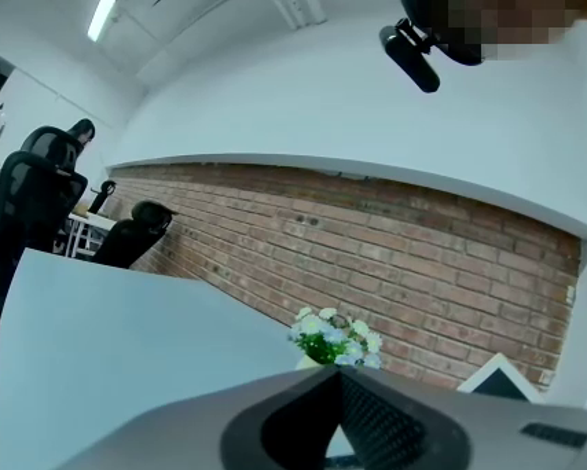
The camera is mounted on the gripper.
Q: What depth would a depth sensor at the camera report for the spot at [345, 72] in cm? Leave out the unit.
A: 89.7
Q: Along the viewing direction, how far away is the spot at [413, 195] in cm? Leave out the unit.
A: 69.7
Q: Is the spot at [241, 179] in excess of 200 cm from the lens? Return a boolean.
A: False
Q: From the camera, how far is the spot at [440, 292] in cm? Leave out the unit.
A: 54.9
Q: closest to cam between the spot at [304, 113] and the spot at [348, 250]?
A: spot at [348, 250]
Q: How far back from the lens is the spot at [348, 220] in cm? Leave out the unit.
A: 79.9
